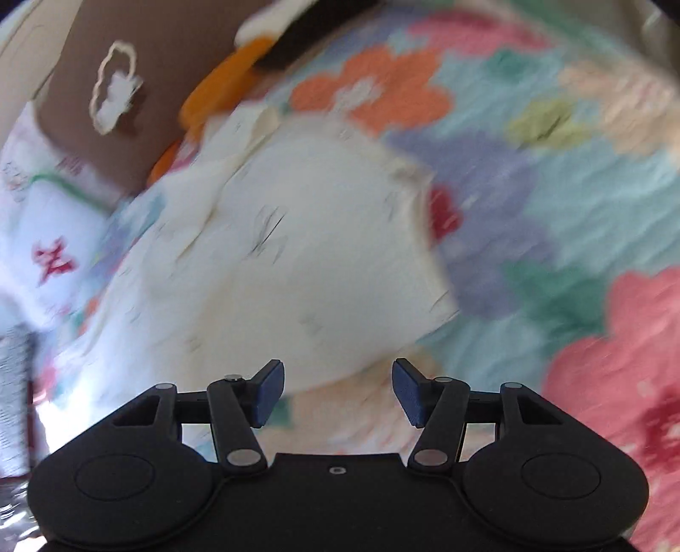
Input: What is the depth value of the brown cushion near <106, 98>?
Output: I'd say 31.5 cm.
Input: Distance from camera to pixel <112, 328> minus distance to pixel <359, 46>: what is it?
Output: Something like 6.0 cm.
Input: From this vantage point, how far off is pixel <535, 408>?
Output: I'd estimate 7.3 cm.
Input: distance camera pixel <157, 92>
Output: Looks like 33.6 cm.
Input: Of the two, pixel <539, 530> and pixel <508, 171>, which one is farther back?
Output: The more distant is pixel <508, 171>.
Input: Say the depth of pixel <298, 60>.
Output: The depth is 34.4 cm.
